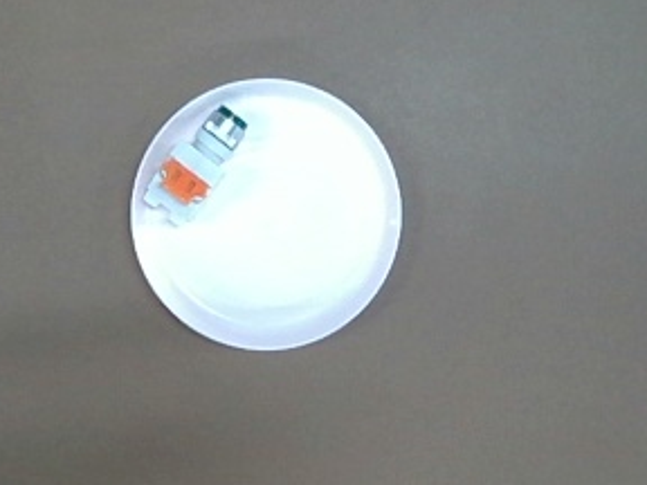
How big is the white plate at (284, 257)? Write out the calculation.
True size ≈ 18.4 cm
Opposite edges: (266, 79), (266, 349)
Size in the image = 349 - 79 = 270 px
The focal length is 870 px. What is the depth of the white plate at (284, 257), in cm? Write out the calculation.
Depth = focal length * true size / size in the image = 870 * 18.4 / 270 = 59.3 cm
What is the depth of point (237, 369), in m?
0.623
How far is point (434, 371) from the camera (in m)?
0.622
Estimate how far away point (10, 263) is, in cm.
61.4
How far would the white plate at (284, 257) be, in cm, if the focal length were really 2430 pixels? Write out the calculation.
Depth = focal length * true size / size in the image = 2430 * 18.4 / 270 = 165.6 cm
